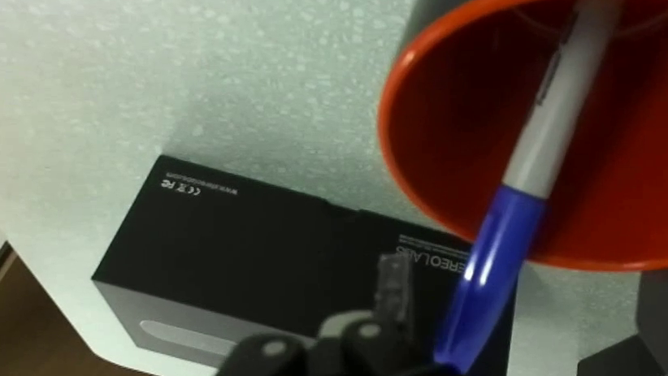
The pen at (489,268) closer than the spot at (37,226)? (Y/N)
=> Y.
